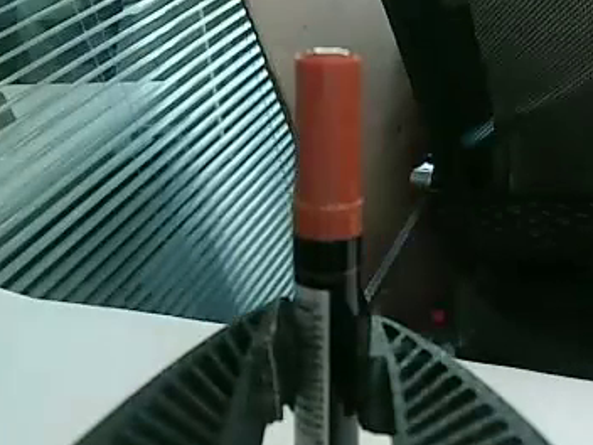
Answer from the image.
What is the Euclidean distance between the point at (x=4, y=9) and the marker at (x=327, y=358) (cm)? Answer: 77 cm
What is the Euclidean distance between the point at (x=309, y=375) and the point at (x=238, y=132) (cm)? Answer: 103 cm
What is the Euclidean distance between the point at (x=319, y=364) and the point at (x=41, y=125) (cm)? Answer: 78 cm
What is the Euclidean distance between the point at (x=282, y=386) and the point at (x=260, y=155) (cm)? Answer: 108 cm
